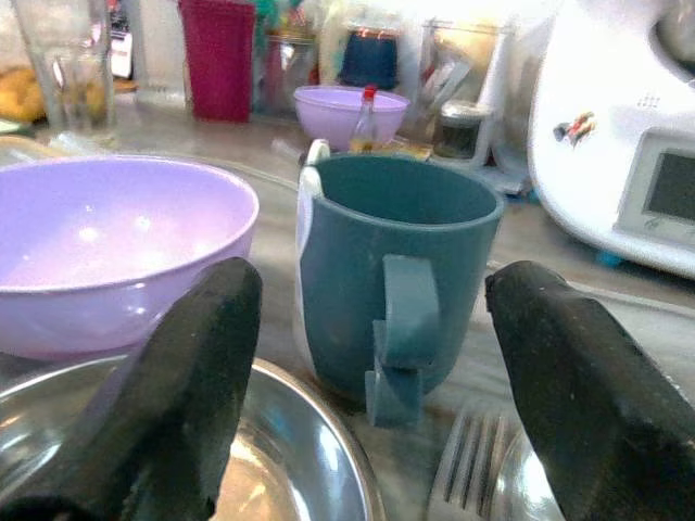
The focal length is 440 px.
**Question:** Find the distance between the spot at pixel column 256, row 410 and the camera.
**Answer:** 0.149 metres

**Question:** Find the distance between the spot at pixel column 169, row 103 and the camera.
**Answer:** 0.696 metres

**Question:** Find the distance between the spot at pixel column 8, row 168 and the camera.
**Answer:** 0.219 metres

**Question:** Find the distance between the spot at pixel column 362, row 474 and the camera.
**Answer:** 0.124 metres

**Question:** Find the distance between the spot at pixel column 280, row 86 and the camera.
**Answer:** 0.664 metres

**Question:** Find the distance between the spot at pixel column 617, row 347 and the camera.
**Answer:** 0.062 metres

